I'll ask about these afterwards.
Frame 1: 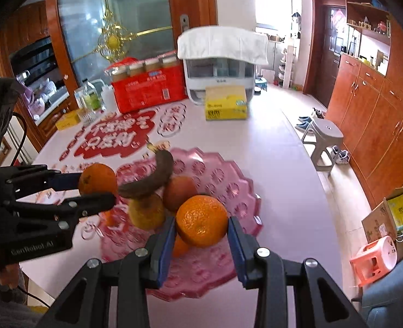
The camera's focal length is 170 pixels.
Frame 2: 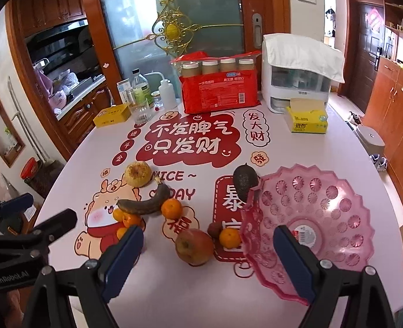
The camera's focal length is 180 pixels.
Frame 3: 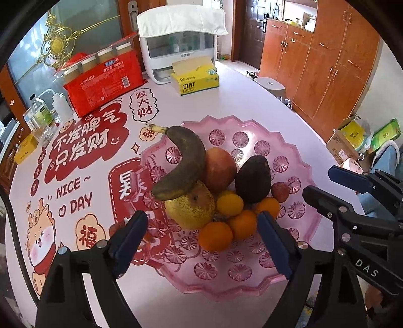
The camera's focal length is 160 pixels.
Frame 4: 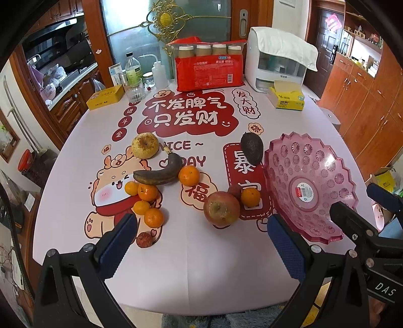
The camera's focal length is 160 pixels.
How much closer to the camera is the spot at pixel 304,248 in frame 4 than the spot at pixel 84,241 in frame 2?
11.1 in
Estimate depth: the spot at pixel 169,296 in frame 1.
about 6.1 in
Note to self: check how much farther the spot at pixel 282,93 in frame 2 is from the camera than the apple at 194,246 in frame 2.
about 10.1 in
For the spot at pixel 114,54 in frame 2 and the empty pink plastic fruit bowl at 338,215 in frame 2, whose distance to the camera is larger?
the spot at pixel 114,54 in frame 2
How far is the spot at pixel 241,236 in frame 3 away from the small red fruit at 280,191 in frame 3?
about 3.3 in
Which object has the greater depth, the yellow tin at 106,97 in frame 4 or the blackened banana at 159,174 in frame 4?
the yellow tin
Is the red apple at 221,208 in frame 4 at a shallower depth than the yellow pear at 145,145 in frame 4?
yes
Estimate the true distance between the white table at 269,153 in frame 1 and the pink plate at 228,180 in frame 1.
about 7.0 in
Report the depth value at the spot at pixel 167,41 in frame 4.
about 20.5 in
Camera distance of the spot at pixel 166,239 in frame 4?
about 11.0 in
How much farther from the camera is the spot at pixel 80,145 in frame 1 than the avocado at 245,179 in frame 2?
6.7 in
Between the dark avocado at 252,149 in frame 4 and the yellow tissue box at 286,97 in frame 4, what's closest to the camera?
the dark avocado
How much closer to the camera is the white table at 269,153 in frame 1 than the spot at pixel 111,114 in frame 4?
4.6 in
